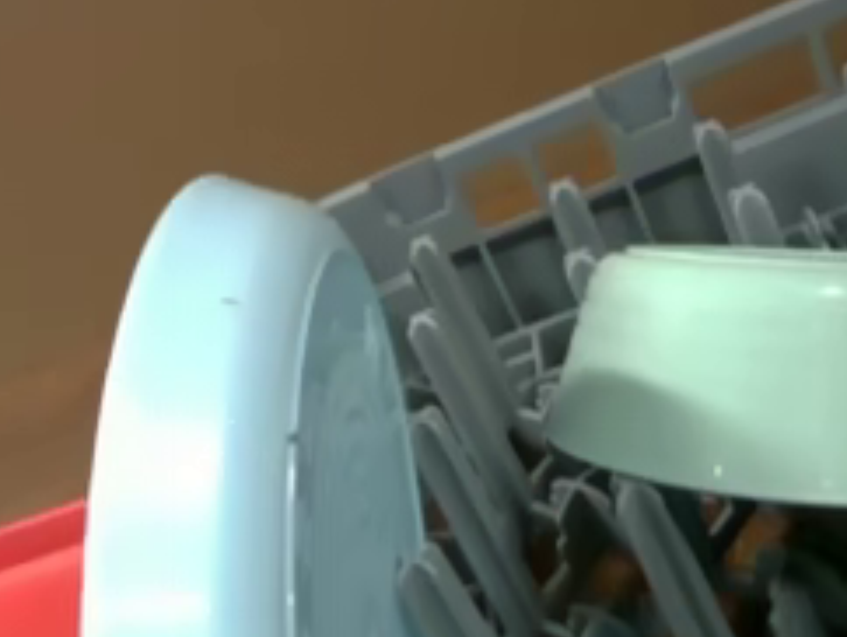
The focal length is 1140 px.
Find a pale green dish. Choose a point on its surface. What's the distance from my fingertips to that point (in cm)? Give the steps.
Where the fingertips would meet: at (463, 626), depth ≈ 9.5 cm
Pale green dish: at (782, 376), depth ≈ 23.8 cm
Forward = object depth − fingertip depth = 23.8 − 9.5 = 14.3 cm
Right of the fingertips ≈ 6.7 cm
Down from the fingertips ≈ 0.0 cm
Distance = √(forward² + right² + down²) = √(14.3² + 6.7² + 0.0²) = 15.8 cm
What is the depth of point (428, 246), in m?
0.424
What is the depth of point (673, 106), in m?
0.422
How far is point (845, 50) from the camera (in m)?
0.428
